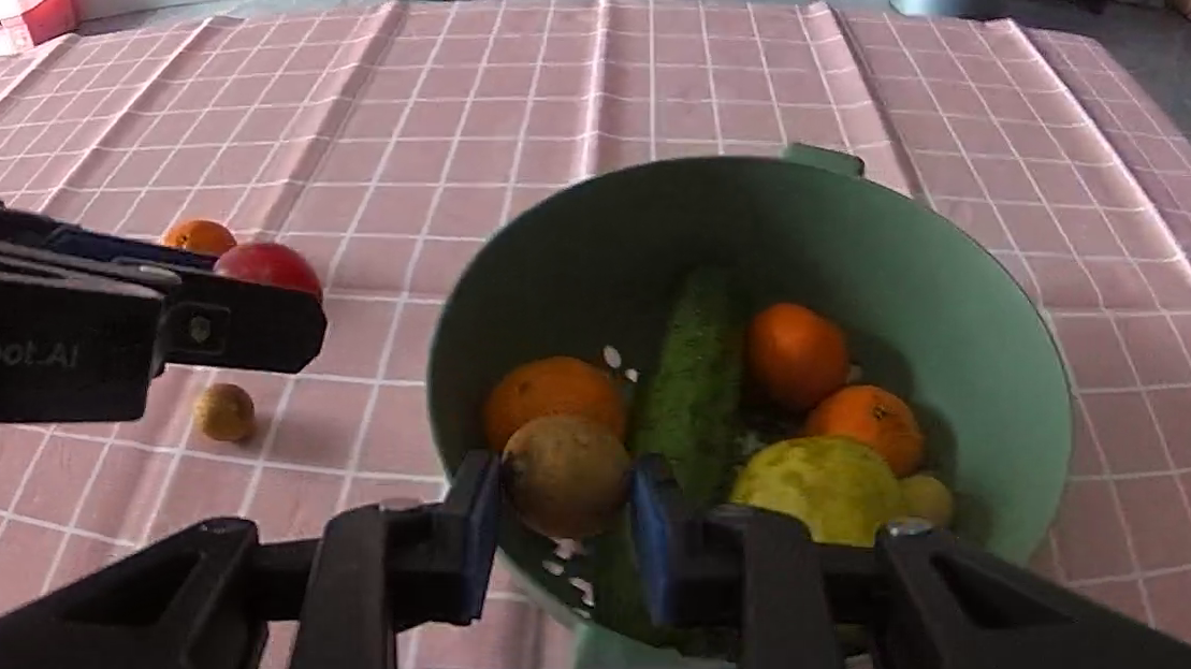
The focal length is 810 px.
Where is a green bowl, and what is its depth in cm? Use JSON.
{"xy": [583, 272], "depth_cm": 30.0}
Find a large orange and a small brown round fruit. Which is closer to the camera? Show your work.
Large orange: at (554, 383), depth ≈ 24.9 cm
Small brown round fruit: at (566, 461), depth ≈ 13.9 cm
Comparison: 13.9 < 24.9
Closer to the camera: small brown round fruit
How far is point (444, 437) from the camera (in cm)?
21.2
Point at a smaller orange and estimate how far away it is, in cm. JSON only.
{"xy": [876, 418], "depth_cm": 26.0}
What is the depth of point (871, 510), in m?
0.208
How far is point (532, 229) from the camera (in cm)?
28.0
